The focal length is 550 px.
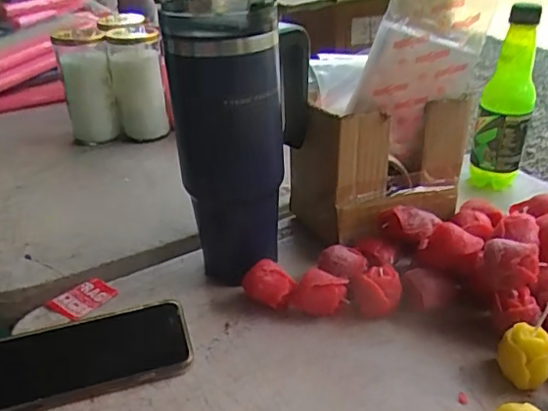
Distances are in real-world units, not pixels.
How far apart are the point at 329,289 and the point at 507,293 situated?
13.8cm

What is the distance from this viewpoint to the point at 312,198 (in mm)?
573

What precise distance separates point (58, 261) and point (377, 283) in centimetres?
30.2

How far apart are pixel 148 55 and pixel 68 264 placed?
32.6 centimetres

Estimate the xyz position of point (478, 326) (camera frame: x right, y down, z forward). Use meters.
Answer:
(0.169, 0.100, 0.448)

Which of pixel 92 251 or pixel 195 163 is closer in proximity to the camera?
pixel 195 163

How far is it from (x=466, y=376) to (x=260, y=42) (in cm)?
29.0

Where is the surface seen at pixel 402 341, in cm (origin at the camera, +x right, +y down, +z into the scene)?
(10.1, 10.6, 42.4)

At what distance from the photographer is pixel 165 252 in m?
0.550

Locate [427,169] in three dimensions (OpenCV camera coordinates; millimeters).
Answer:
(152, -35, 544)

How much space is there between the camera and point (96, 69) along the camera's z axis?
0.715m

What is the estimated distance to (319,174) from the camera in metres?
0.561

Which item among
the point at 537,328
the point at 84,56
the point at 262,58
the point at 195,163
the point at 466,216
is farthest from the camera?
the point at 84,56

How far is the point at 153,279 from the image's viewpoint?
51.1cm

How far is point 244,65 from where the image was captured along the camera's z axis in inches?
16.84

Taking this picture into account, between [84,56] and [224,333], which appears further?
[84,56]

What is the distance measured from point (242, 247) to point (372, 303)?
0.134 meters

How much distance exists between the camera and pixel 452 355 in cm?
41.6

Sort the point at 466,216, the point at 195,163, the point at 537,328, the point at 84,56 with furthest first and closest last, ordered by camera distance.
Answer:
the point at 84,56
the point at 466,216
the point at 195,163
the point at 537,328

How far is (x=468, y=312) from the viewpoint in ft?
1.496

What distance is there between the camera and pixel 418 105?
52.3 cm

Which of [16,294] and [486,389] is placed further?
[16,294]

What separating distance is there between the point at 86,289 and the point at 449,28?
402 millimetres
